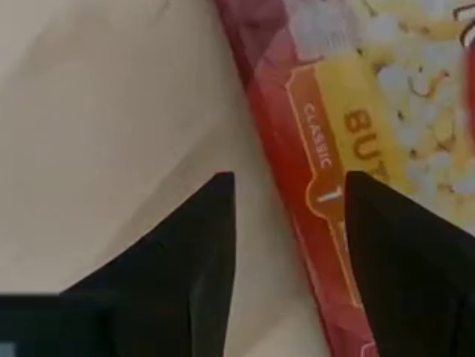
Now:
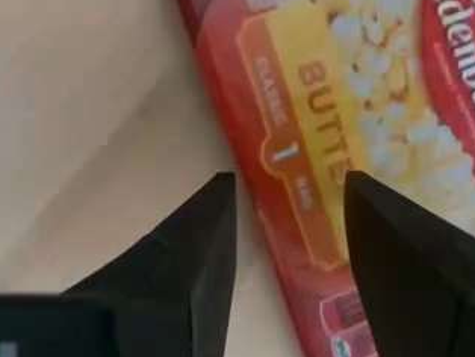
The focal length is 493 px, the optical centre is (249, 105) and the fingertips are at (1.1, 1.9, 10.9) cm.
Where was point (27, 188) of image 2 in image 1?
[89, 229]
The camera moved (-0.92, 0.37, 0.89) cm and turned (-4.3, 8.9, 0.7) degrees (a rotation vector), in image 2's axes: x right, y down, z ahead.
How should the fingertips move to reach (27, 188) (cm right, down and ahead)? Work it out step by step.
Same point in image 1: (89, 229)
Lens distortion: small
With the camera's turn undone = (89, 229) rotated by (4.3, -8.9, -0.7) degrees = (4, 200)
Shift in x = 4 − 27 = -23 px
Pixels from centre = 4 − 249 = -245 px
Depth = (focal length × move right − pixels from centre × move ahead) ÷ shift = (493 × (-0.92) − (-245) × 0.89) ÷ (-23) = (-453.56 − (-218.05)) ÷ (-23) = -235.51 ÷ (-23) = 10.2 cm
Right of the camera = (x − centre x) × depth ÷ focal length = (27 − 249) × 10.2 ÷ 493 = -4.6 cm
Down from the camera = (y − centre y) × depth ÷ focal length = (188 − 105) × 10.2 ÷ 493 = 1.7 cm
Offset = (right, down, depth) − fingertips = (-4.6, 1.7, 10.2) − (1.1, 1.9, 10.9) = (-5.7, -0.2, -0.7) cm
Between the fingers? no
